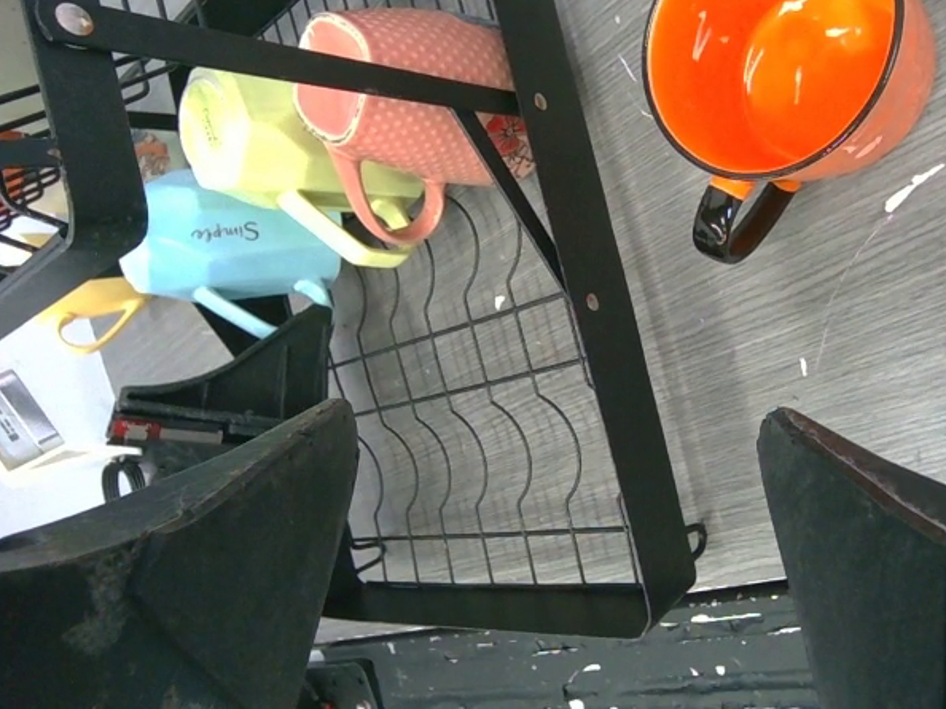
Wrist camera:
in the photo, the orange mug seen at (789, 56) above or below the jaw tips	above
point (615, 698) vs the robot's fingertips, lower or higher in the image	lower
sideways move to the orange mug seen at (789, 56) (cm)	9.6 to the right
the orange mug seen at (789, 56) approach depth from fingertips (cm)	19.2
